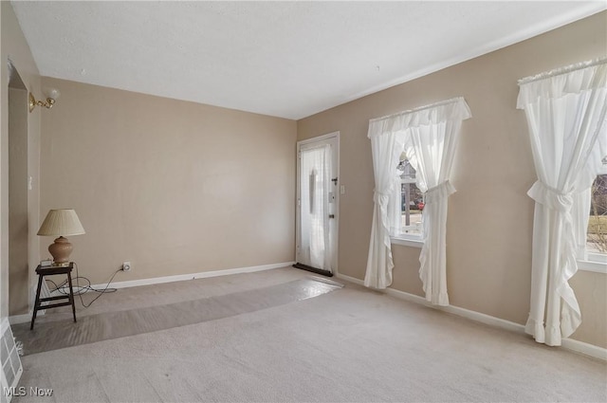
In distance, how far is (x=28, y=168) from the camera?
3.04 m

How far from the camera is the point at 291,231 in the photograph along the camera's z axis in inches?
226

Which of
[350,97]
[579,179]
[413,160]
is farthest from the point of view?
[350,97]

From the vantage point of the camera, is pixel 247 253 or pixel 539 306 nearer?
pixel 539 306

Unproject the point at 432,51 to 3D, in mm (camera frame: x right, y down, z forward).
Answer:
(1261, -1460, 3074)

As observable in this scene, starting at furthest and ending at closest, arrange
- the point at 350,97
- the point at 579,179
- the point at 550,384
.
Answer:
the point at 350,97 > the point at 579,179 > the point at 550,384

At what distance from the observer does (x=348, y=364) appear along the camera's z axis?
2.29m

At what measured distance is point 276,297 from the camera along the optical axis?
3.84 metres

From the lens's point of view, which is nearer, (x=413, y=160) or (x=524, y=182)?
(x=524, y=182)

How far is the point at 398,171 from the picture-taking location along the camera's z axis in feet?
13.2

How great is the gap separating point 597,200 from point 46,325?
4.86 metres

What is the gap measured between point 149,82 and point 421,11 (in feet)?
10.4

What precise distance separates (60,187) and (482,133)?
4.78m

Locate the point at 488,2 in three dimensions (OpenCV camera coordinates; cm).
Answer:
(136, -146, 232)

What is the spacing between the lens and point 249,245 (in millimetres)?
5258

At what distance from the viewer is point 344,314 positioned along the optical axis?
3281 millimetres

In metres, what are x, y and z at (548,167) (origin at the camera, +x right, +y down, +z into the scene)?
(2.02, -0.28, 2.60)

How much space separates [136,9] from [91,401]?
269cm

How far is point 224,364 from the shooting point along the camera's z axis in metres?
2.27

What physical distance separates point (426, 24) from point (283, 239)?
156 inches

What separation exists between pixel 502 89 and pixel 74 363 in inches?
164

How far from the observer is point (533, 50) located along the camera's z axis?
275cm
